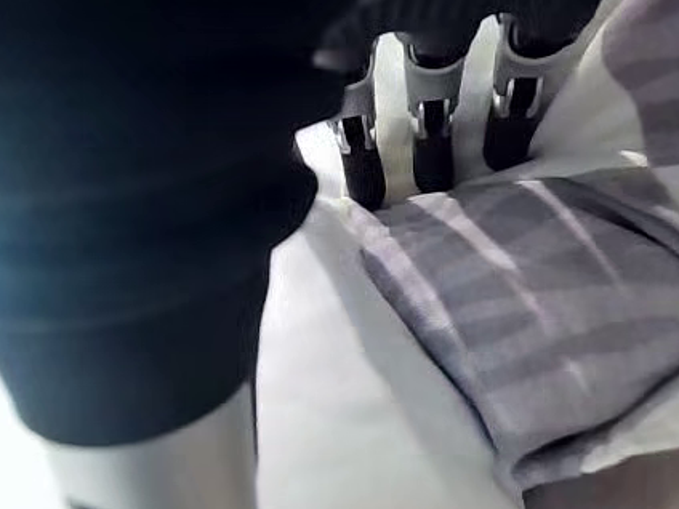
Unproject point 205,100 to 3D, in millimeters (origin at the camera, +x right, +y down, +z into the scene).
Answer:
(-14, -16, 53)

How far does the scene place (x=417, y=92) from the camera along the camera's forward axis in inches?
6.35

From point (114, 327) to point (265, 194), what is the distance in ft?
0.08

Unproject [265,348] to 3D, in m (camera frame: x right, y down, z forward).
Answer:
(-0.024, 0.030, 0.164)

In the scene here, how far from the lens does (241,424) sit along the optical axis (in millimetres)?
80

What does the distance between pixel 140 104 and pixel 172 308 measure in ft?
0.08

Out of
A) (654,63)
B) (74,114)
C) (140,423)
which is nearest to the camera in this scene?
(74,114)

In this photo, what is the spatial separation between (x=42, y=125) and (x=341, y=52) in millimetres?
41

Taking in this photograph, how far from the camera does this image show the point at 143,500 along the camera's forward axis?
76 millimetres

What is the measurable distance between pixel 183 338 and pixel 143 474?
2.3cm

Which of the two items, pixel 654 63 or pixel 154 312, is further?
pixel 654 63

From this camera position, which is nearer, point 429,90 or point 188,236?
point 188,236

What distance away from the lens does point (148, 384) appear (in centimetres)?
6.8

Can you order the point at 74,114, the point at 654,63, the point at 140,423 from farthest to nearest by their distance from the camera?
the point at 654,63 → the point at 140,423 → the point at 74,114

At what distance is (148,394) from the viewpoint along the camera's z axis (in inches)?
2.71

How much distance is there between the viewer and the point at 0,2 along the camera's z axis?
1.71 inches

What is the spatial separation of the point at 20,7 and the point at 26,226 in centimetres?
2.2

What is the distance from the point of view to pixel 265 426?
0.15 metres

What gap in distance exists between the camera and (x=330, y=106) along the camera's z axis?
6.7 centimetres

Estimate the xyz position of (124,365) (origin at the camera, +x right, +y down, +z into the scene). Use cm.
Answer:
(-2.7, 1.4, 6.6)

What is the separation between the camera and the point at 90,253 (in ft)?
0.19

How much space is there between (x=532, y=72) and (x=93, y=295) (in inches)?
5.10
